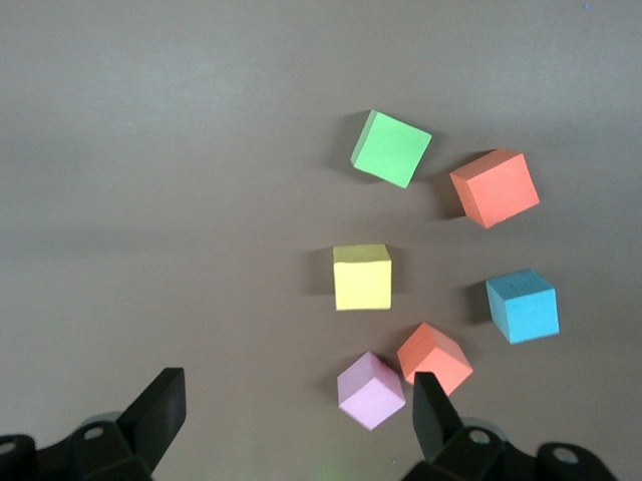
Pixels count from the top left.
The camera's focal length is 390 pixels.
the yellow block side-to-side offset = Right 0.052 m.
tool tip to the yellow block along axis = 0.279 m.
